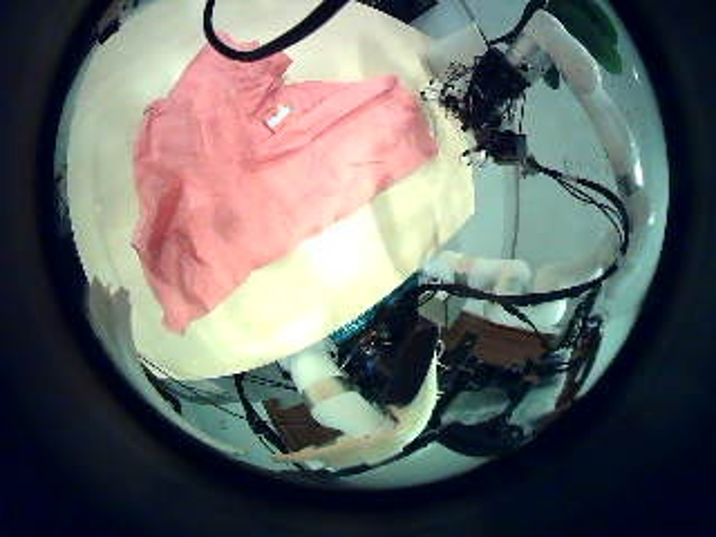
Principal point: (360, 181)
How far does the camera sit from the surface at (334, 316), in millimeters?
271 millimeters.
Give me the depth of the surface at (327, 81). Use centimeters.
27.2 centimeters.
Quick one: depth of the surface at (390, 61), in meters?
0.377 meters.
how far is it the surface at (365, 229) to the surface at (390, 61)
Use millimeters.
412 millimeters.
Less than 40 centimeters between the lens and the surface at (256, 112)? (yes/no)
Yes.
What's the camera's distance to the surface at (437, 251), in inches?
18.5 inches.
